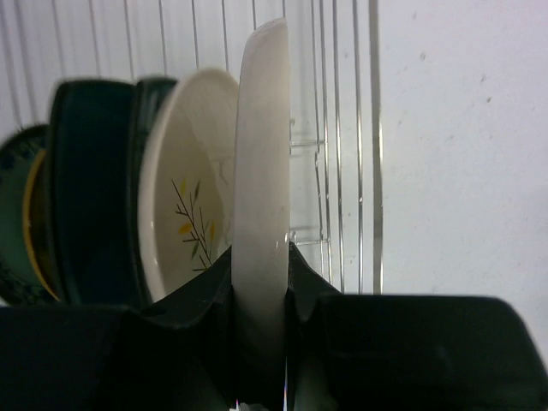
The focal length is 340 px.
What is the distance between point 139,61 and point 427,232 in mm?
384

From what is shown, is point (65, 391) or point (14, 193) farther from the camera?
point (14, 193)

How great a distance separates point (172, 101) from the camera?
17.8cm

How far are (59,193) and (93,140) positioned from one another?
0.030 meters

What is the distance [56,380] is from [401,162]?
41.7 centimetres

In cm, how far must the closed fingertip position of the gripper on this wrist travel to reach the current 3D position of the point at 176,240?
6.1

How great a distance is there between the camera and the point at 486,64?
40.9 centimetres

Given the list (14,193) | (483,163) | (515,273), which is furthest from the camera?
(515,273)

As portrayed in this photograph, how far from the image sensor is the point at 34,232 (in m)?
0.207

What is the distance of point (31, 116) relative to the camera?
31.7 centimetres

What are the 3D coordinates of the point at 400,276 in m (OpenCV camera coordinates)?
(0.157, 0.084, 0.423)

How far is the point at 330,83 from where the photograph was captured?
372 mm

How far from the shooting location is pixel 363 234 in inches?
15.95

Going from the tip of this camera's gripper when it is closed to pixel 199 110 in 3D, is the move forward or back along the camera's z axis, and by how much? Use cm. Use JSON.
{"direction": "forward", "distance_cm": 5.2}

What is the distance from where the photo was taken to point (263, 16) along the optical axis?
0.347 metres

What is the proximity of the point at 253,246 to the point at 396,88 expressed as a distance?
1.190ft

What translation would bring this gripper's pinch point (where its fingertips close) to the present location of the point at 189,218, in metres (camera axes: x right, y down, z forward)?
(-0.045, -0.011, 0.048)

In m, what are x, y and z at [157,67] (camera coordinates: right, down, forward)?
(-0.119, -0.143, 0.333)

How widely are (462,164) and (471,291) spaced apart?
0.566ft

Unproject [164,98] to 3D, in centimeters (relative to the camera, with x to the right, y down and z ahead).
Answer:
(-6.0, -5.9, 17.8)

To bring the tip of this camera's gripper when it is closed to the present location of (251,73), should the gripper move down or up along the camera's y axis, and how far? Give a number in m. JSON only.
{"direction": "up", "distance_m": 0.058}

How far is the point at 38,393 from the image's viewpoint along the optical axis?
1.14 inches

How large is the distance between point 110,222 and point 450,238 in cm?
40.9

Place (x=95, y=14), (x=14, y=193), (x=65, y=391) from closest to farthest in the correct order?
(x=65, y=391) < (x=14, y=193) < (x=95, y=14)

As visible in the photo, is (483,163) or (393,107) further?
(483,163)

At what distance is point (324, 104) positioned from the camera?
373 mm
